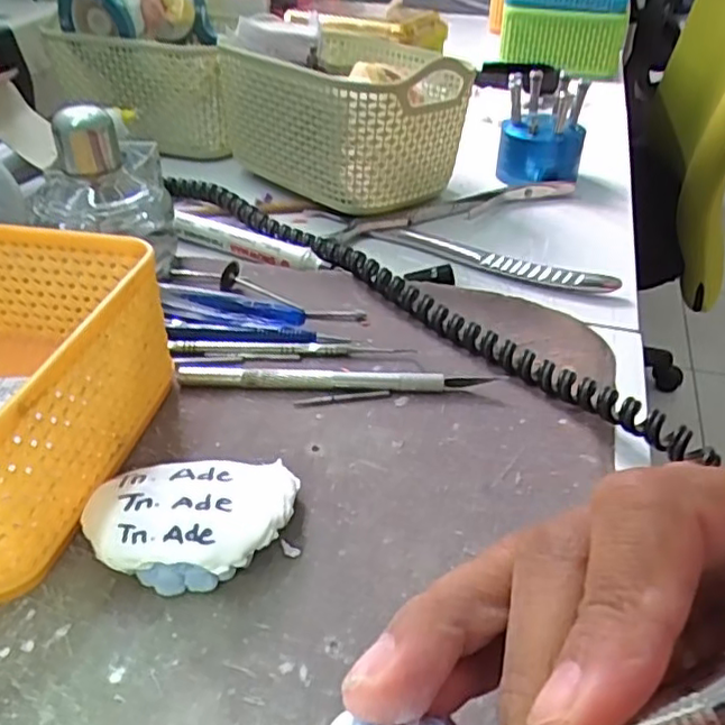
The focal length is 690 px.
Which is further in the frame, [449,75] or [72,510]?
[449,75]

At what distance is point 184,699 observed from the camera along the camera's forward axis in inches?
7.62

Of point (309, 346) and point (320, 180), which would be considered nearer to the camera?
point (309, 346)

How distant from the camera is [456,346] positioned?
1.081 ft

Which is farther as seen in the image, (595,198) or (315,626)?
(595,198)

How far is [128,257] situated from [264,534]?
0.13 m

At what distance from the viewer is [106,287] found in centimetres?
29.4

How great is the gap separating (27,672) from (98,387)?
3.55 inches

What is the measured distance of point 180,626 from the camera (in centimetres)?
21.1

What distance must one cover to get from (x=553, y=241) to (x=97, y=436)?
314mm

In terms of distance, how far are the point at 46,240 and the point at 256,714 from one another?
202 millimetres

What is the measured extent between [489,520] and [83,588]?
5.40 inches

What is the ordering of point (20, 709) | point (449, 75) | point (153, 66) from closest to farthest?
point (20, 709)
point (449, 75)
point (153, 66)

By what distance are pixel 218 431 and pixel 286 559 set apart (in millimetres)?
70

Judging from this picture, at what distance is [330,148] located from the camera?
0.41 m

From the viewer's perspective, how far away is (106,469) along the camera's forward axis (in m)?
0.25

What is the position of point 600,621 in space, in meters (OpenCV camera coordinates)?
(0.039, 0.042, 0.113)

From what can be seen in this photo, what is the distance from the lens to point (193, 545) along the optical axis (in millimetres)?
212

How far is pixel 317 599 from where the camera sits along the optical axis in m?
0.22

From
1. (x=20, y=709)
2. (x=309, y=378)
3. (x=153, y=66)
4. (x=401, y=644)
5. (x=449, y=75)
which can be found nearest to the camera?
(x=401, y=644)

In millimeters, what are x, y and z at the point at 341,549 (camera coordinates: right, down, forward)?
(-7, 63, 235)

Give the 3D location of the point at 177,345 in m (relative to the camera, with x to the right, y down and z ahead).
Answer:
(-0.086, -0.008, 0.323)

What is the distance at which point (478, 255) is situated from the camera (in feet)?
1.30
